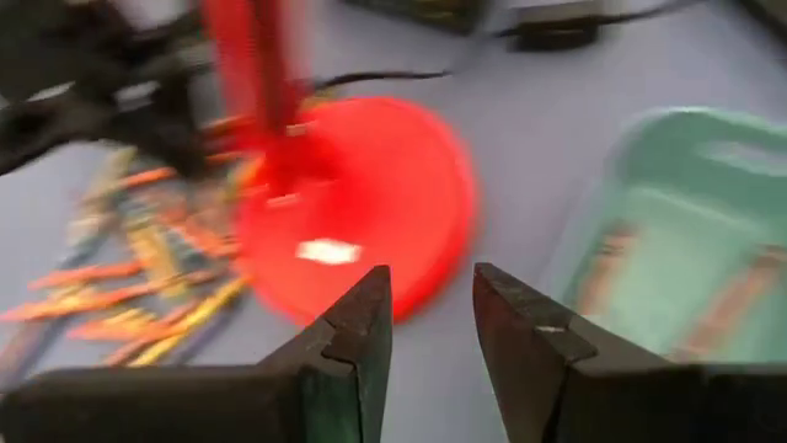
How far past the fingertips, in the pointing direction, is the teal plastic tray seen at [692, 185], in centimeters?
10.2
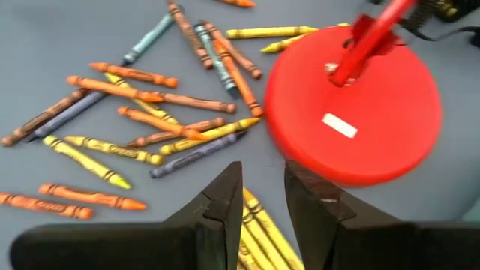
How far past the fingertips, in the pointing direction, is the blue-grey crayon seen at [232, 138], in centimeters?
10.6
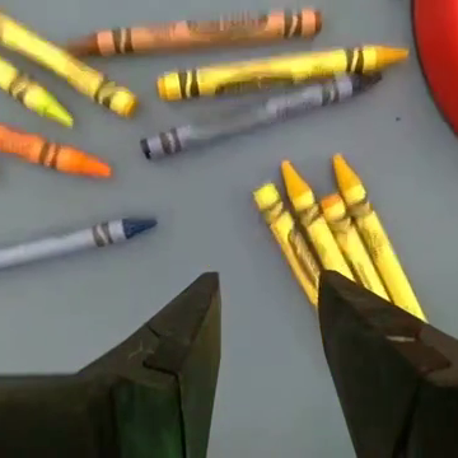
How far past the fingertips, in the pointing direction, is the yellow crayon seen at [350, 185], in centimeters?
5.3
